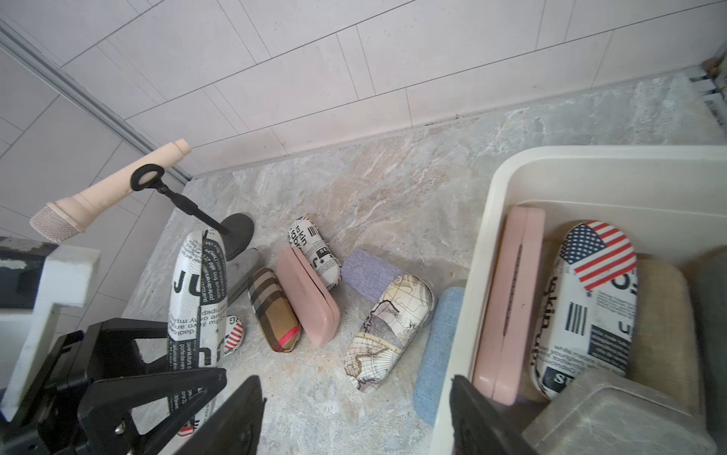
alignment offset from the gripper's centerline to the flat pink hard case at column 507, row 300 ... right 126 mm / down 45 mm
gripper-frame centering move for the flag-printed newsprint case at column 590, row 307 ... right 203 mm / down 57 mm
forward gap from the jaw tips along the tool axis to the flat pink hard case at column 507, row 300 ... 105 mm
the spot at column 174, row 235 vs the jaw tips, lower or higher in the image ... higher
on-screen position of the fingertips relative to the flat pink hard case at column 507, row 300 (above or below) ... below
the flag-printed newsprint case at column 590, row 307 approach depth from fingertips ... 111 mm
